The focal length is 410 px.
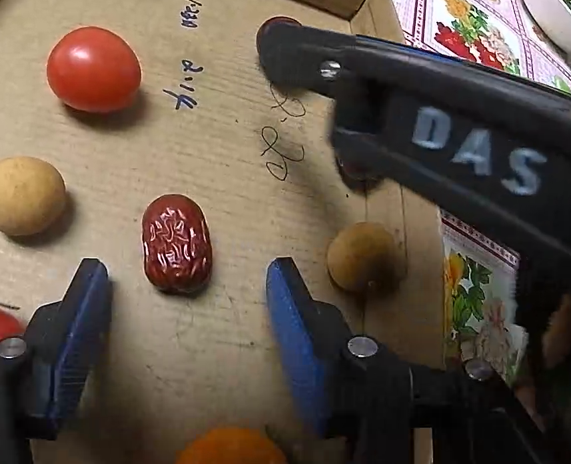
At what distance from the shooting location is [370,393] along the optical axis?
75mm

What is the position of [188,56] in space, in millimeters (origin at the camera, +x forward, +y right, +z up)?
(169, -42, 79)

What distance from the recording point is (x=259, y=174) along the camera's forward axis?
0.163 m

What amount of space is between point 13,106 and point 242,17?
0.407ft

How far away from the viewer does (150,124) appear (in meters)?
0.151

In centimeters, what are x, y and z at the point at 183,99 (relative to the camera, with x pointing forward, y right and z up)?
(16.0, -4.2, 5.5)

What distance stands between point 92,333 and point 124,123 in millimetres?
87

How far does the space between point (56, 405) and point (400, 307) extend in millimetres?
121

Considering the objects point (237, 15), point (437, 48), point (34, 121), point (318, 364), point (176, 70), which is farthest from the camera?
point (437, 48)

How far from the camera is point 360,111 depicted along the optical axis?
6.9cm

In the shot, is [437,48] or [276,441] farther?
[437,48]

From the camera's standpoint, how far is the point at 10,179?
0.101m

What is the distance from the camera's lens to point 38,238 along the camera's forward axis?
121mm

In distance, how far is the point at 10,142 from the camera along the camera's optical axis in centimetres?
12.5

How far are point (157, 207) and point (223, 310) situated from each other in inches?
1.67

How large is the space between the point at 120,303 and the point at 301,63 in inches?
3.70

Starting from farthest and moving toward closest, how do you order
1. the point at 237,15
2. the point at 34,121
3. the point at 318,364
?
the point at 237,15, the point at 34,121, the point at 318,364

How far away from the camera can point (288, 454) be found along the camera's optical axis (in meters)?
0.134

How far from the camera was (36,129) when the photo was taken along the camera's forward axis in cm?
13.1

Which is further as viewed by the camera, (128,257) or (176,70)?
(176,70)

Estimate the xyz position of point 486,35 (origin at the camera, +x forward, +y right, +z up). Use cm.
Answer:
(29.5, 18.3, 15.4)

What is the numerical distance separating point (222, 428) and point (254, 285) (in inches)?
2.10

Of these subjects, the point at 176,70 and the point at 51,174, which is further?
the point at 176,70
